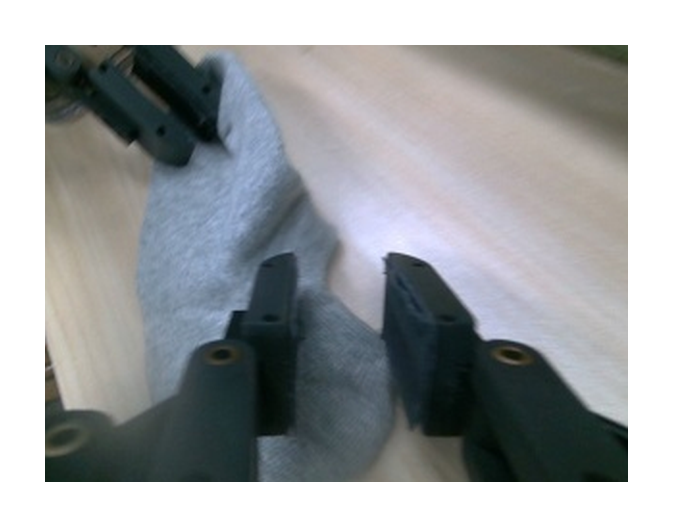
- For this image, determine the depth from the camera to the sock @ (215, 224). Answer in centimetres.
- 12.5 centimeters
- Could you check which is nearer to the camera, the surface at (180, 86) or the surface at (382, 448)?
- the surface at (382, 448)
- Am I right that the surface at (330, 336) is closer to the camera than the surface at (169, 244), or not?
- yes
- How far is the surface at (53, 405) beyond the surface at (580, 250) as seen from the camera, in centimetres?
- 9.4 centimeters
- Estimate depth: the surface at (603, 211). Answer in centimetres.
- 11.2 centimeters
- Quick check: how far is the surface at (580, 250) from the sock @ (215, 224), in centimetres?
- 10.0 centimeters
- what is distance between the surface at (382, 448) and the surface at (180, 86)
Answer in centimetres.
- 13.1 centimeters
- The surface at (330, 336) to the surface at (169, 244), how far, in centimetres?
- 6.9 centimeters
